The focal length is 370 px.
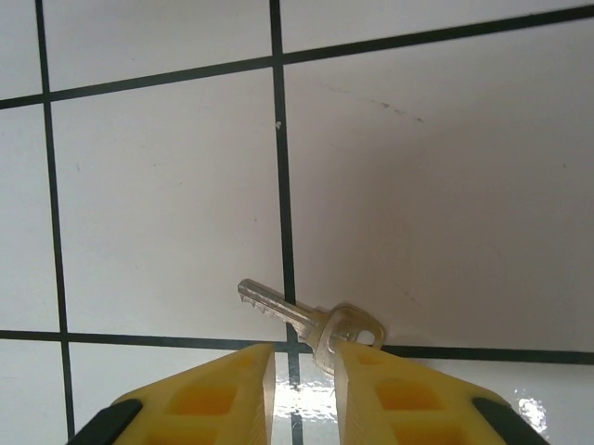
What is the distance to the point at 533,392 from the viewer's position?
11.1 centimetres

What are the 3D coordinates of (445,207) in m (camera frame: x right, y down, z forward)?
(0.047, -0.006, 0.115)

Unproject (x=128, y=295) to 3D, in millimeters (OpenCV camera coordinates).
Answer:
(-67, 27, 144)

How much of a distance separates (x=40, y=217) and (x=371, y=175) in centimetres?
13.8

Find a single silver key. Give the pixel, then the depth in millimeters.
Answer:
(306, 320), 127 millimeters

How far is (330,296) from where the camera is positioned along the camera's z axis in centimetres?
12.5

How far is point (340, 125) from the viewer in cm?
12.1

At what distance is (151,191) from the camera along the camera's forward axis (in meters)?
0.140

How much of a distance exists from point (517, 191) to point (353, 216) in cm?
5.0

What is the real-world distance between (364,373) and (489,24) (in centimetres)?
10.7

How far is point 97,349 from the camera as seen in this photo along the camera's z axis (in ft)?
0.490

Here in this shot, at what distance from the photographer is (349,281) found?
0.123 meters

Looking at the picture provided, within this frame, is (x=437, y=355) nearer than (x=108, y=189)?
Yes

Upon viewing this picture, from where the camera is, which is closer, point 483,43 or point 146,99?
point 483,43

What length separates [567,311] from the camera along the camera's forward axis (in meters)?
0.108

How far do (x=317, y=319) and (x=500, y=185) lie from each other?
0.236 ft

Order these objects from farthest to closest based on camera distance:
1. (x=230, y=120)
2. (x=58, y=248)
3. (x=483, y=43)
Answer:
(x=58, y=248)
(x=230, y=120)
(x=483, y=43)

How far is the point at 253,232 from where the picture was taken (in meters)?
0.130
